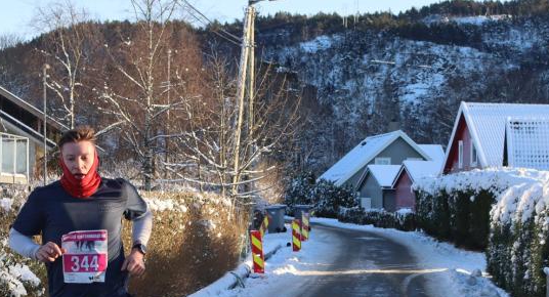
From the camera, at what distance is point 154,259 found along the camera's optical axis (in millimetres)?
14330

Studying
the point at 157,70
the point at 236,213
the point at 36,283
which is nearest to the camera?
the point at 36,283

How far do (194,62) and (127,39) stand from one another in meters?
2.71

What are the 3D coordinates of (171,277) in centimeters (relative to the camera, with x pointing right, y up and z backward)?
(-158, -197, -1552)

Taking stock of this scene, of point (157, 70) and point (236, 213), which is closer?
point (236, 213)

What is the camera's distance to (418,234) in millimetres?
45327

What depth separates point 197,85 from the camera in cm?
3099

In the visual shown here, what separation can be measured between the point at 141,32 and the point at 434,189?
1514 cm

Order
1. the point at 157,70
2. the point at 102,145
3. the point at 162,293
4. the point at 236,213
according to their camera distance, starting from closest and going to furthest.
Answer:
the point at 162,293
the point at 236,213
the point at 157,70
the point at 102,145

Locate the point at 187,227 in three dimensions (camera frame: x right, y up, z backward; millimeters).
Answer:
(-1457, -1335, -17121)

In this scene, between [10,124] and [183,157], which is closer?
[183,157]

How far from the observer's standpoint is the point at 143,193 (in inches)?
672

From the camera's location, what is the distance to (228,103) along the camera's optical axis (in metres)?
27.8

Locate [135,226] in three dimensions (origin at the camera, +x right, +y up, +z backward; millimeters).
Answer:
(-802, -452, -5870)

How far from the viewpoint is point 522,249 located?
13876 mm

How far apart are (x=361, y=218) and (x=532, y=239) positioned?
52270 millimetres

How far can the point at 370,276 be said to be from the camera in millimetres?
22549

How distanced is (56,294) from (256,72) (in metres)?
30.9

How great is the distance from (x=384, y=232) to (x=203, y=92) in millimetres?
22000

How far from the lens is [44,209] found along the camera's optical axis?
568 cm

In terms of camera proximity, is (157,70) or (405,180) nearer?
(157,70)

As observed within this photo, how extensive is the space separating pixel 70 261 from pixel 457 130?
5619cm

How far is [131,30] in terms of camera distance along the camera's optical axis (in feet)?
108
